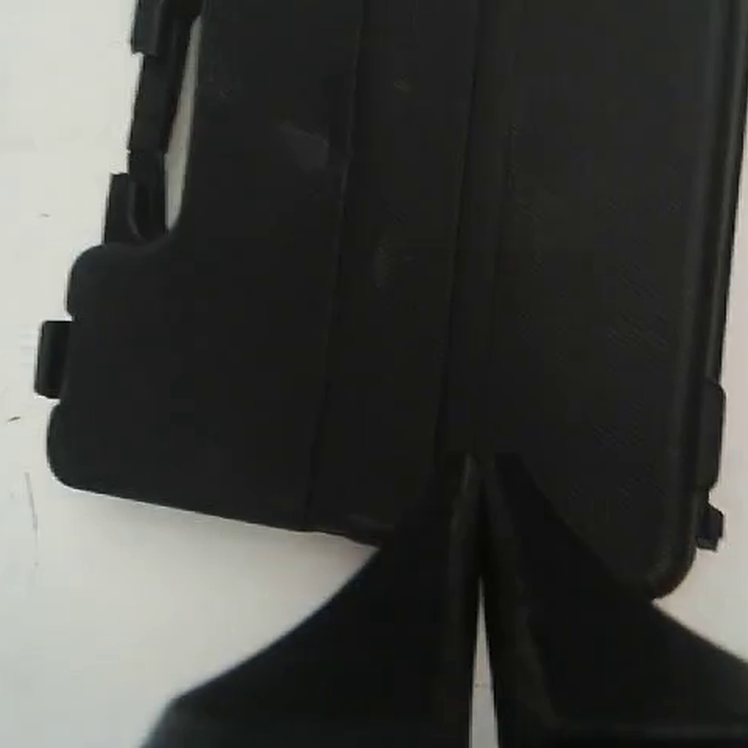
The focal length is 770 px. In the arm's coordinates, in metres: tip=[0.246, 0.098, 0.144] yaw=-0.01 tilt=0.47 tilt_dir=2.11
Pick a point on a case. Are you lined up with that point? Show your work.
Case: pixel (440, 234)
Going straight down, the gripper lands at: (560, 474)
Offset right in the image ≈ -0.039 m
Offset up in the image ≈ 0.072 m
Image right, in the arm's axes = (cos(yaw), sin(yaw)) = (cos(-0.01), sin(-0.01)) = (1.000, -0.010)
Image up, in the arm's axes = (-sin(yaw), cos(yaw)) = (0.010, 1.000)
Move = offset right * image right + offset up * image up = -0.039 * (1.000, -0.010) + 0.072 * (0.010, 1.000) = (-0.038, 0.072) m
Goal = tip + move = (0.246, 0.098) + (-0.038, 0.072) = (0.208, 0.170) m
Length of the move = sqrt((-0.038)^2 + 0.072^2) = 0.081 m
Lined up (within 0.02 m)? 0.081 >= 0.02, so no
